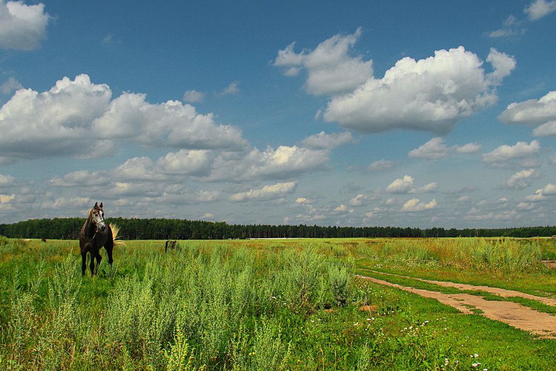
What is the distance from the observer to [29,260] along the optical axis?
16.0 metres

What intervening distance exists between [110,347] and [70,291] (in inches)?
183

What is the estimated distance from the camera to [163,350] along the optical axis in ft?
15.9

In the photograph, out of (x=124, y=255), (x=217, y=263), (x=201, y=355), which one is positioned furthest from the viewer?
(x=124, y=255)

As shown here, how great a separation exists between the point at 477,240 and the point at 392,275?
8393 mm

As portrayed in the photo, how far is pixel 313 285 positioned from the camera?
413 inches

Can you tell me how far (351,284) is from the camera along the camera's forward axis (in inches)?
427

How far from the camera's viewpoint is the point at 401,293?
11930mm

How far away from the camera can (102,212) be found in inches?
509

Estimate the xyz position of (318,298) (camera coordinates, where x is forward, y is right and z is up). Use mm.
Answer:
(9145, 895, -2569)

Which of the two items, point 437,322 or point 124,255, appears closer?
point 437,322

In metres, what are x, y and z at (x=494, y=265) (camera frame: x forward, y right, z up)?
(19.54, 10.11, -3.77)

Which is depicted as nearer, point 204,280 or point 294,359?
point 294,359

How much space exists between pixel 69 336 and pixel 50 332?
0.37m

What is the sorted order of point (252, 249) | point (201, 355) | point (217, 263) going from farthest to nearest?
point (252, 249) → point (217, 263) → point (201, 355)

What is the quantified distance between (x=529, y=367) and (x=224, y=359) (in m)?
4.14

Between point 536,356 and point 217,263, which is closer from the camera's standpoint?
point 536,356

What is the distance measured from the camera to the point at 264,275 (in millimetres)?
13479

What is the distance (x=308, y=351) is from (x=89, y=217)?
959 cm

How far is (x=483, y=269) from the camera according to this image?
1939cm

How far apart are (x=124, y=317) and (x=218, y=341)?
1.33 metres

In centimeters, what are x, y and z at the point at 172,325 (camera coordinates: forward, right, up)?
(598, -162, -216)

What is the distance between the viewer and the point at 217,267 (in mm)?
10951
